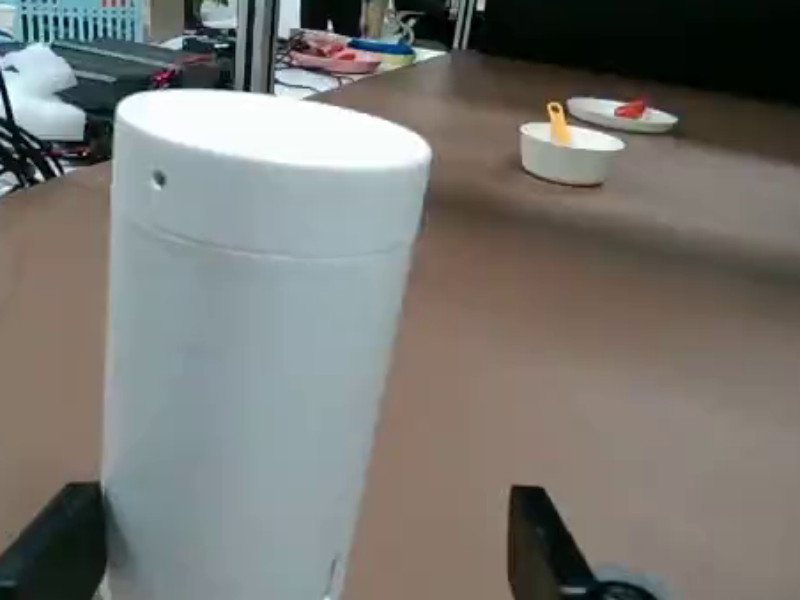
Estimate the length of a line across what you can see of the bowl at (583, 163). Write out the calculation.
True size ≈ 9.9 cm
Edge pixels: (521, 145), (609, 163)
Apparent size = √((609 − 521)² + (163 − 145)²) = 90 px
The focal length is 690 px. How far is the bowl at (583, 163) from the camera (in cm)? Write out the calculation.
Distance from the camera = focal length × true size ÷ apparent size = 690 × 9.9 ÷ 90 = 75.9 cm
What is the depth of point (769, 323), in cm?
49.4
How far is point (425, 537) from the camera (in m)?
0.276
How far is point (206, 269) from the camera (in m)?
0.114
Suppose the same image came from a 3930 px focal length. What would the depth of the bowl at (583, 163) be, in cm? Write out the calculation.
Distance from the camera = focal length × true size ÷ apparent size = 3930 × 9.9 ÷ 90 = 432.3 cm
